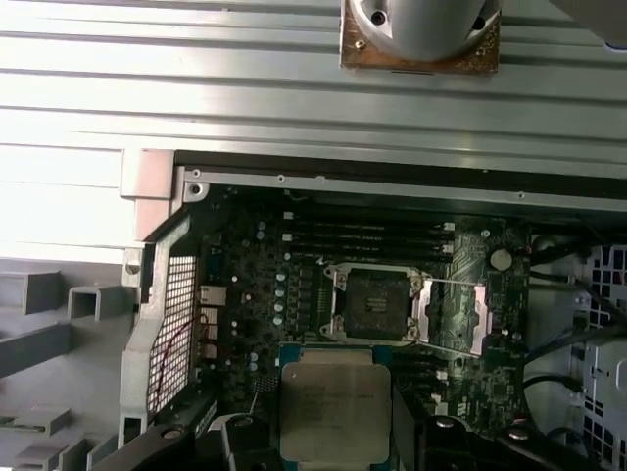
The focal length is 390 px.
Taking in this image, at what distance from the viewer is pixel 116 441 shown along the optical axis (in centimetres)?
38.6

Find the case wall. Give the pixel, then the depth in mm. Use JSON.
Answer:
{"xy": [392, 181], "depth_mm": 223}

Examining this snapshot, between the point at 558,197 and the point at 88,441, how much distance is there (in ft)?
1.489

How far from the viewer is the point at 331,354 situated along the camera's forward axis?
0.159m

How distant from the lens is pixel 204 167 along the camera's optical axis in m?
0.227

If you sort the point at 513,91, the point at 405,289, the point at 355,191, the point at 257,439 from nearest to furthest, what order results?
the point at 257,439 → the point at 355,191 → the point at 405,289 → the point at 513,91

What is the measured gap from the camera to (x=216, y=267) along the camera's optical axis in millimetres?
367

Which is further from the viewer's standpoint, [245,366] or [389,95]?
[389,95]

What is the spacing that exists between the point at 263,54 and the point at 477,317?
1.081ft

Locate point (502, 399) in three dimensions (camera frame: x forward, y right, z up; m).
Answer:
(0.364, 0.180, -0.151)

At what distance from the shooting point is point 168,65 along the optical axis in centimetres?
40.6

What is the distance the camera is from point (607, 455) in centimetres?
33.3

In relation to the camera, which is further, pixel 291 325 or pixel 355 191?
pixel 291 325

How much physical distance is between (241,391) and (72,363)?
0.179 metres

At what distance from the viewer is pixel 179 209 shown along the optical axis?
23.0cm

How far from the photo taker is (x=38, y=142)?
0.407 meters

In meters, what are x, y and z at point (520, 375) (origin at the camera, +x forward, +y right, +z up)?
(0.359, 0.195, -0.127)

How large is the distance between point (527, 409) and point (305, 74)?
1.283ft
